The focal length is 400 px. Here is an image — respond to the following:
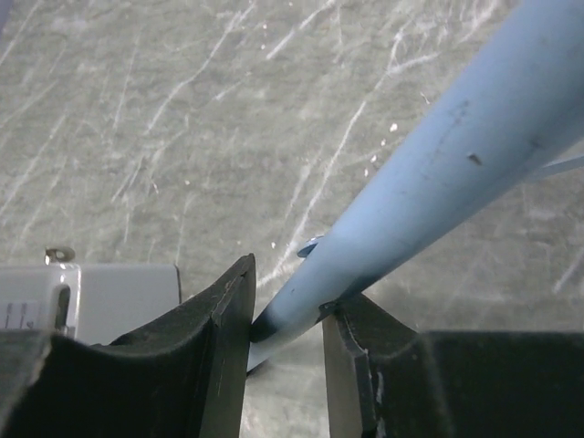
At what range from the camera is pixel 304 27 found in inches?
10.16

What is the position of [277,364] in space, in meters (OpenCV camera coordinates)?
(-0.007, 0.079, 0.215)

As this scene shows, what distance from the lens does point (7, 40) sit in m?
0.389

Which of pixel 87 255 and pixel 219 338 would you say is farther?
pixel 87 255

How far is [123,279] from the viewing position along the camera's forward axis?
217mm

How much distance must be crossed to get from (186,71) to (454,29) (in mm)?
182

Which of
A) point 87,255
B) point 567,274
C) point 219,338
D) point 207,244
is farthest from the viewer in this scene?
point 87,255

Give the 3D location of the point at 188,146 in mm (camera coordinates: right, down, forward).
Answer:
(-70, -50, 273)

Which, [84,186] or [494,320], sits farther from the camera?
[84,186]

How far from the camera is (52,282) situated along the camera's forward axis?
192 millimetres

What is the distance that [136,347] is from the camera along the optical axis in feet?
0.226

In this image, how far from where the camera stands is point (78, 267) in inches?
7.78

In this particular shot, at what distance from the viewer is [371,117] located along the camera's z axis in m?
0.226

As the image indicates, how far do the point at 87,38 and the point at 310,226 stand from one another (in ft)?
0.892

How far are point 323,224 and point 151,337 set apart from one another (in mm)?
155

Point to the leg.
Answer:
[475,137]

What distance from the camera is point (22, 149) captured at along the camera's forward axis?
1.124ft

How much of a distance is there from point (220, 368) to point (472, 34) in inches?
8.67
